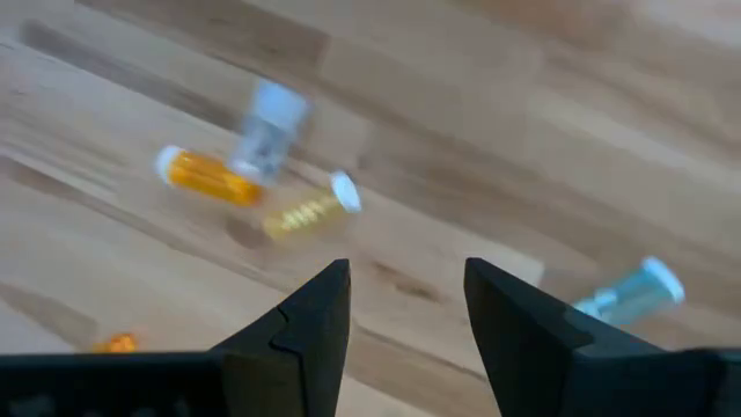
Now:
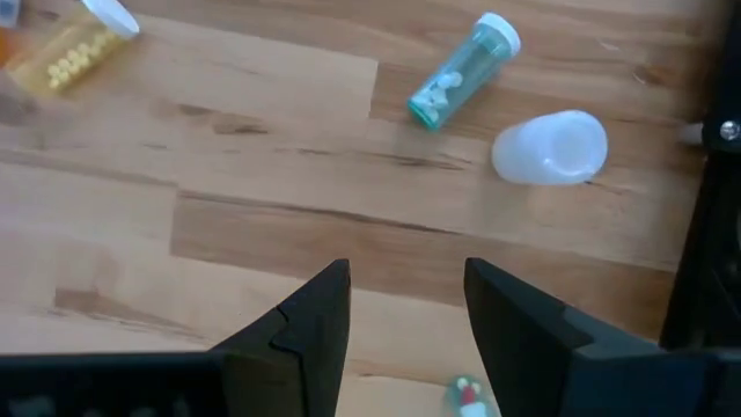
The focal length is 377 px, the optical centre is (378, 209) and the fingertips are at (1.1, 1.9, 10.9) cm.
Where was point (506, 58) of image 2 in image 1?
[663, 297]
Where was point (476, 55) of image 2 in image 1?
[636, 287]
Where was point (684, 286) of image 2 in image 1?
out of view
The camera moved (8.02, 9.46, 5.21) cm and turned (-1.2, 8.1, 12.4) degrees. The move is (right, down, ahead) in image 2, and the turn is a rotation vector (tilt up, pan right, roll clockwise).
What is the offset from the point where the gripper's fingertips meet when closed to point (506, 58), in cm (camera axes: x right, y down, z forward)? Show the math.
In image 1: (663, 297)
Lens distortion: small
With the camera's turn undone = (663, 297) rotated by (1.2, -8.1, -12.4) degrees = (596, 229)
Shift in y = 229 - 58 = 171 px
Pixels from centre = 229 - 209 = 20 px
Depth = (focal length * move down - pixels from centre * move ahead) / shift = (377 * 9.46 - 20 * 5.21) / 171 = (3566.42 - 104.2) / 171 = 3462.22 / 171 = 20.2 cm
Right of the camera = (x - centre x) * depth / focal length = (506 - 378) * 20.2 / 377 = 6.9 cm
Down from the camera = (y - centre y) * depth / focal length = (58 - 209) * 20.2 / 377 = -8.1 cm
From the fingertips = (right, down, depth) - fingertips = (6.9, -8.1, 20.2) - (1.1, 1.9, 10.9) = (5.8, -10.0, 9.3) cm
Would the fingertips close on that exact spot? no
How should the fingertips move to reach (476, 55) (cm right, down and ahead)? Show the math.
In image 1: (636, 287)
Lens distortion: small
With the camera's turn undone = (636, 287) rotated by (1.2, -8.1, -12.4) degrees = (573, 226)
Shift in y = 226 - 55 = 171 px
Pixels from centre = 226 - 209 = 17 px
Depth = (focal length * move down - pixels from centre * move ahead) / shift = (377 * 9.46 - 17 * 5.21) / 171 = (3566.42 - 88.57) / 171 = 3477.85 / 171 = 20.3 cm
Right of the camera = (x - centre x) * depth / focal length = (476 - 378) * 20.3 / 377 = 5.3 cm
Down from the camera = (y - centre y) * depth / focal length = (55 - 209) * 20.3 / 377 = -8.3 cm
From the fingertips = (right, down, depth) - fingertips = (5.3, -8.3, 20.3) - (1.1, 1.9, 10.9) = (4.2, -10.2, 9.4) cm
Would the fingertips close on that exact spot? no
